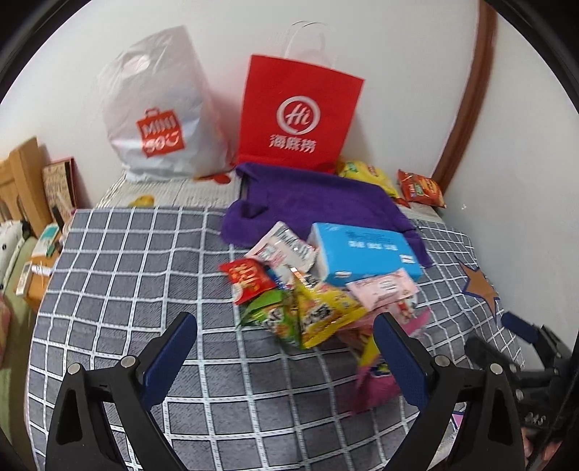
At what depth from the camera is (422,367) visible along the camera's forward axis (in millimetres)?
63

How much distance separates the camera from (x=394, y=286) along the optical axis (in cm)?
22.8

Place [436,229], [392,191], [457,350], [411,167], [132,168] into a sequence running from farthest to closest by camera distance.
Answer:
[411,167] → [392,191] → [436,229] → [132,168] → [457,350]

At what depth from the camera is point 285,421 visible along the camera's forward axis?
6.48 inches

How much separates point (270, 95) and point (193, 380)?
1.516 ft

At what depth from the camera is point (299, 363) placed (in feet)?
0.688

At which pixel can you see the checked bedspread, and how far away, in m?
(119, 261), 0.248 m

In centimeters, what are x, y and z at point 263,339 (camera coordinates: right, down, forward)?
(-2.3, 9.3, 22.4)

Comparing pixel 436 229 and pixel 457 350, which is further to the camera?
pixel 436 229

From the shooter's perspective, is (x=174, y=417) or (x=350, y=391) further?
(x=350, y=391)

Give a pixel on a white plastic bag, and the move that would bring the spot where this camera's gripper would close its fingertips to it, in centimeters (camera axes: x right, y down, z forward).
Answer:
(159,109), offset (-22.1, -28.5, 15.5)

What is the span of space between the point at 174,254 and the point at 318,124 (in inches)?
14.46

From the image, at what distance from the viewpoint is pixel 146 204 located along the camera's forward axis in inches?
13.37

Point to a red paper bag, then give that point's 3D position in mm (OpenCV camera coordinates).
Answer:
[300, 112], at (31, -278, 384)

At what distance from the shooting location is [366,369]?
0.540ft

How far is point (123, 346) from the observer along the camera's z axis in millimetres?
174

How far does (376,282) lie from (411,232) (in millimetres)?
211

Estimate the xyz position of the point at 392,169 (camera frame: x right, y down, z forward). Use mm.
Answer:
(354, -274, 642)

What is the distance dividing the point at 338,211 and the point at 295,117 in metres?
0.212

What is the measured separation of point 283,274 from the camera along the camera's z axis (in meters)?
0.266
